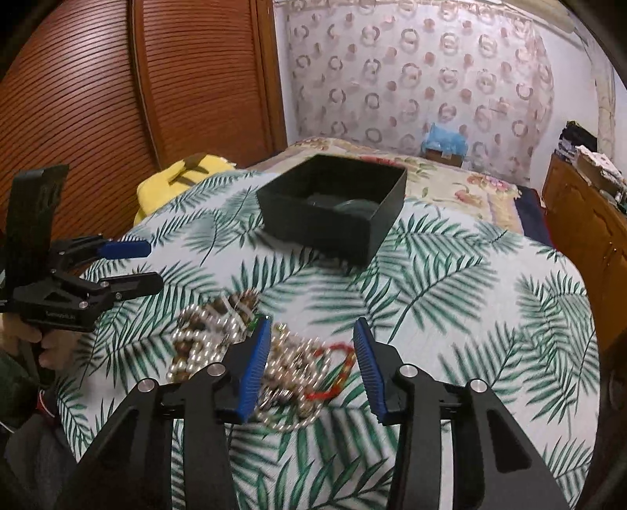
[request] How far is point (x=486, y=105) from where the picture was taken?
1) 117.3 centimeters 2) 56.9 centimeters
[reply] 1)
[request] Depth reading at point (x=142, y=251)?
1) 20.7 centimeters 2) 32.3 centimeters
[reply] 1)
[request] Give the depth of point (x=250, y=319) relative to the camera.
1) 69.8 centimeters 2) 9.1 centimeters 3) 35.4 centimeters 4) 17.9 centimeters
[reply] 4)
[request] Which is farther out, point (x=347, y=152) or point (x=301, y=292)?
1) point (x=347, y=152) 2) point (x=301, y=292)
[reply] 1)
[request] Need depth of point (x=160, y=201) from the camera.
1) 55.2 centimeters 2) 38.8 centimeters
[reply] 1)
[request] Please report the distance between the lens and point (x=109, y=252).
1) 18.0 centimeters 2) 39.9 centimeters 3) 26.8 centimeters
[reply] 1)
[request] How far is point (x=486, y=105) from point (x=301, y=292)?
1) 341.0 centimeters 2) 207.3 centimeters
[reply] 2)
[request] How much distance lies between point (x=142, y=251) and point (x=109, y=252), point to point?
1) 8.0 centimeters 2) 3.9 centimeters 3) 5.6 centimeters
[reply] 2)
